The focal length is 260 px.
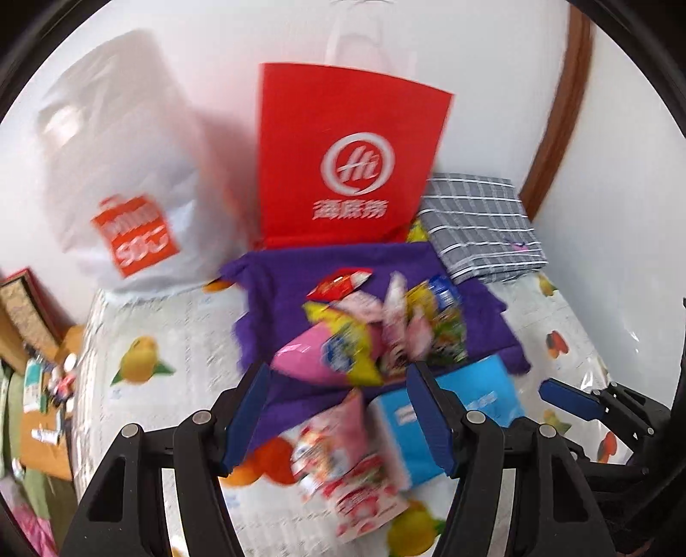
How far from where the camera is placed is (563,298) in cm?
43.7

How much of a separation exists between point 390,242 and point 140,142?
14.31 inches

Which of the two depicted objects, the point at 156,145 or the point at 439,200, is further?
the point at 439,200

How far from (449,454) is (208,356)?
27.1 cm

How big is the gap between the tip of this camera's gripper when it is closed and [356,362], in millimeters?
119

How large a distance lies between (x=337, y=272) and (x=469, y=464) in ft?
1.01

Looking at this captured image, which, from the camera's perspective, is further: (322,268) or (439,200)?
(439,200)

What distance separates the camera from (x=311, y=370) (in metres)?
0.23

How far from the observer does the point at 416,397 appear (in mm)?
102

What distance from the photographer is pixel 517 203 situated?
50.3 centimetres

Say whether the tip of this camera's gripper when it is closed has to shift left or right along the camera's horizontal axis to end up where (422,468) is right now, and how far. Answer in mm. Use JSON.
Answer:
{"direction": "right", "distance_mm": 67}

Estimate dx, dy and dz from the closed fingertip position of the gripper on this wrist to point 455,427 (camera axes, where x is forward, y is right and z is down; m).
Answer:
(-0.062, 0.037, 0.006)

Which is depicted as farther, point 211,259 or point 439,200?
point 439,200

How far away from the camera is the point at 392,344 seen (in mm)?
269

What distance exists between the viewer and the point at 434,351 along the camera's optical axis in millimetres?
291

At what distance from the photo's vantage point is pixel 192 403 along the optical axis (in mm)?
228

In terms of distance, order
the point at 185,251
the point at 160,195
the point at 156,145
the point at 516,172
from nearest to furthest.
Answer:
the point at 156,145 → the point at 160,195 → the point at 185,251 → the point at 516,172

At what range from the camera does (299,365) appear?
227 millimetres

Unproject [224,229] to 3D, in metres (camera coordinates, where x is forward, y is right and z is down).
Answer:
(0.290, -0.137, -0.082)

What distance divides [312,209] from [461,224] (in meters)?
0.27

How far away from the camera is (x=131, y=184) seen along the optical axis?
171mm

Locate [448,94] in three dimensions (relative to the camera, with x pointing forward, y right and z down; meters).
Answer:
(0.230, 0.135, -0.249)

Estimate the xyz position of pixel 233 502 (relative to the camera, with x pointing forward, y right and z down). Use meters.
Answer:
(0.172, -0.096, 0.188)

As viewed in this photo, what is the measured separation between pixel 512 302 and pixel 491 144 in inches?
14.13

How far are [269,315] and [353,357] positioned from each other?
0.386 feet

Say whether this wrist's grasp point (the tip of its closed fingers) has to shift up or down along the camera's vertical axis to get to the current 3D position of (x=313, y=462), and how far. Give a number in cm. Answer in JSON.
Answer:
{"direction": "down", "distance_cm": 9.0}

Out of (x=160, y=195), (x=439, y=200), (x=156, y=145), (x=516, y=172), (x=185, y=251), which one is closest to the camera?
(x=156, y=145)
